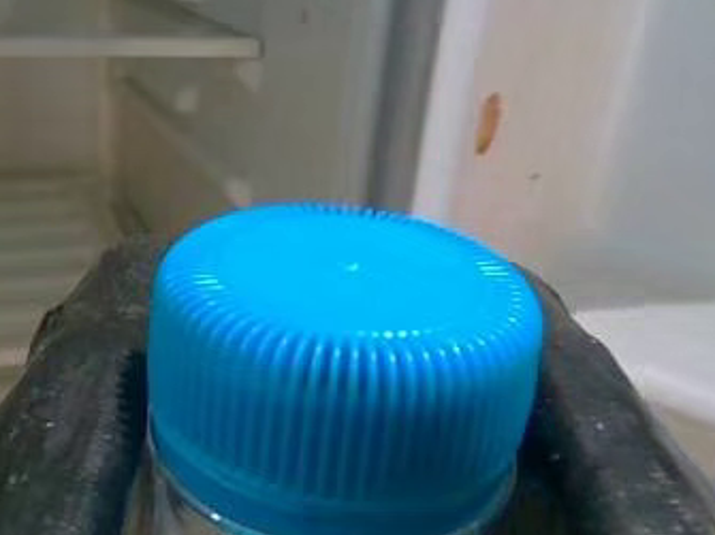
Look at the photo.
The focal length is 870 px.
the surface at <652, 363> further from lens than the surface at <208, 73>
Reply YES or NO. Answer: NO
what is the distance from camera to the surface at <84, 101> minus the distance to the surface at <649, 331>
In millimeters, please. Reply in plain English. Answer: Taking the surface at <649, 331> as the reference, the surface at <84, 101> is farther away by 377 mm.
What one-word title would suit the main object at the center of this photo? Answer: Cap
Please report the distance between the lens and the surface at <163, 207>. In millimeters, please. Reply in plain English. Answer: The surface at <163, 207> has a depth from the camera of 534 mm.
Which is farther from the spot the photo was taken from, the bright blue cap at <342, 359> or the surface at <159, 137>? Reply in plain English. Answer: Ranking the bright blue cap at <342, 359> and the surface at <159, 137> by depth, the farther comes out as the surface at <159, 137>.
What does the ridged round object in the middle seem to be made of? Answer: It seems to be made of plastic.
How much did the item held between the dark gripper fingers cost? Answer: Can't tell from the photo.
